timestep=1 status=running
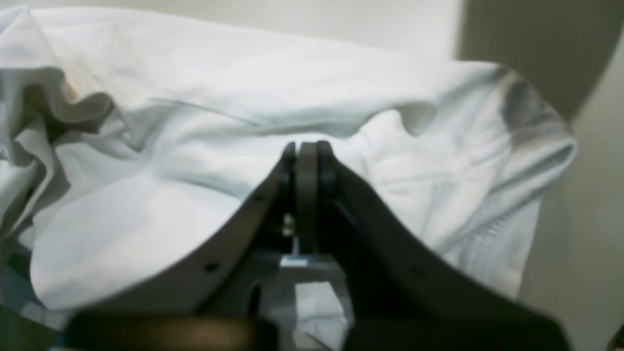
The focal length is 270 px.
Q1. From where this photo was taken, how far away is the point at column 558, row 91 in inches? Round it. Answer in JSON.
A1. {"answer_in": 7}

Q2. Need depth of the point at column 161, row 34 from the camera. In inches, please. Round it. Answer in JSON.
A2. {"answer_in": 7}

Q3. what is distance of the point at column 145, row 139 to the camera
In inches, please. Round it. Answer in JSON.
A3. {"answer_in": 6}

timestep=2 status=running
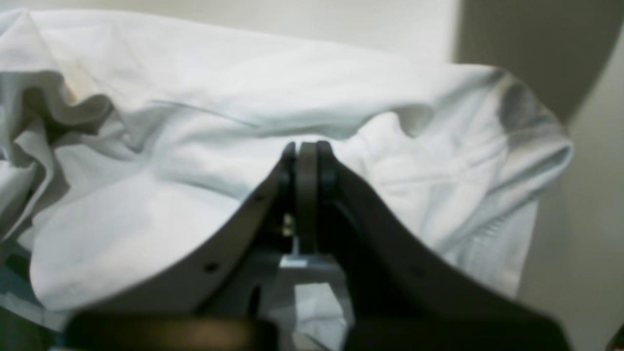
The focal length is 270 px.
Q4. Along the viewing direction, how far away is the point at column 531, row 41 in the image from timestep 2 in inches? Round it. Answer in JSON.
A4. {"answer_in": 7}

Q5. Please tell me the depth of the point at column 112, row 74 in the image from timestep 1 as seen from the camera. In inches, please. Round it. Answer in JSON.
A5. {"answer_in": 6}

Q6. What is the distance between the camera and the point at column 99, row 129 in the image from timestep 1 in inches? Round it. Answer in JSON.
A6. {"answer_in": 6}

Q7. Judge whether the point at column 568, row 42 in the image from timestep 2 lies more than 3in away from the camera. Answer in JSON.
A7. {"answer": true}

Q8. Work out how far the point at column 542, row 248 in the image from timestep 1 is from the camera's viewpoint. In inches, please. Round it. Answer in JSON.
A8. {"answer_in": 7}

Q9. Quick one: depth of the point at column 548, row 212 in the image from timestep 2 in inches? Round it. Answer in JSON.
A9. {"answer_in": 7}

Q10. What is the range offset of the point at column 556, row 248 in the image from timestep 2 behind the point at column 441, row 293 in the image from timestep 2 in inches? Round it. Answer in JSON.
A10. {"answer_in": 5}

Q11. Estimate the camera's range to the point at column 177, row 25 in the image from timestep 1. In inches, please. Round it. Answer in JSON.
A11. {"answer_in": 7}

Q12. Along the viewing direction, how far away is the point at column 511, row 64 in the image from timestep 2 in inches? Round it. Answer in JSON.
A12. {"answer_in": 7}

